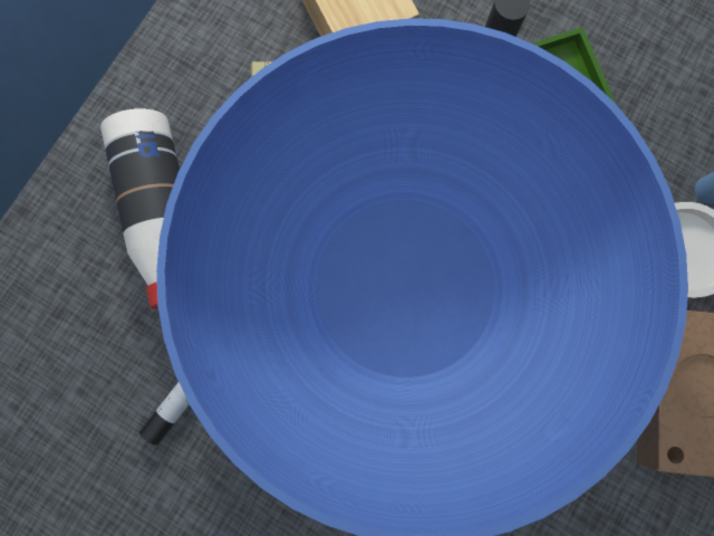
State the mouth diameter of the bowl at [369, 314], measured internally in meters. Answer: 0.251
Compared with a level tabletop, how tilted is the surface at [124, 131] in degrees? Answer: 4
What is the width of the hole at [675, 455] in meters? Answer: 0.010
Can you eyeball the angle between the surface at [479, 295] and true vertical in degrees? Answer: 90
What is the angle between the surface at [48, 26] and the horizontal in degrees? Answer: 90
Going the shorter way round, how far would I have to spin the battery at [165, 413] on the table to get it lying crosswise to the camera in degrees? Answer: 53
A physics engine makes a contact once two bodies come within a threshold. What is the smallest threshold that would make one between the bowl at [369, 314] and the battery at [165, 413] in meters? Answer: 0.043
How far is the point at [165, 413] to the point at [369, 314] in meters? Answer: 0.143
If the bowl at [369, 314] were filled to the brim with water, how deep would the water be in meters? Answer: 0.099
